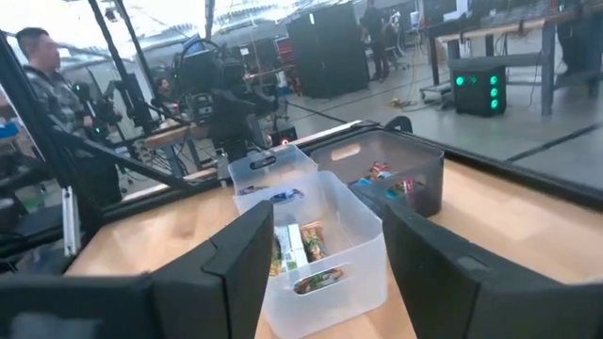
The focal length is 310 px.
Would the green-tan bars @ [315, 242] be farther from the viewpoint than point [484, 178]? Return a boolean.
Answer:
false
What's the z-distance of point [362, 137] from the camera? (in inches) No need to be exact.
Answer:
Point [362, 137] sits about 22 inches away.
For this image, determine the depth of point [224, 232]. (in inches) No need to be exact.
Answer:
Maybe 3 inches.
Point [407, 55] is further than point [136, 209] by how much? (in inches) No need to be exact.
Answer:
156 inches farther.
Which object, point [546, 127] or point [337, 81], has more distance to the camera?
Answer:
Point [337, 81] is further away.
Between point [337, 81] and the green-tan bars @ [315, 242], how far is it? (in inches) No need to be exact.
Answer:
175 inches
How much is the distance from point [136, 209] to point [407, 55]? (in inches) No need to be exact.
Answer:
190 inches
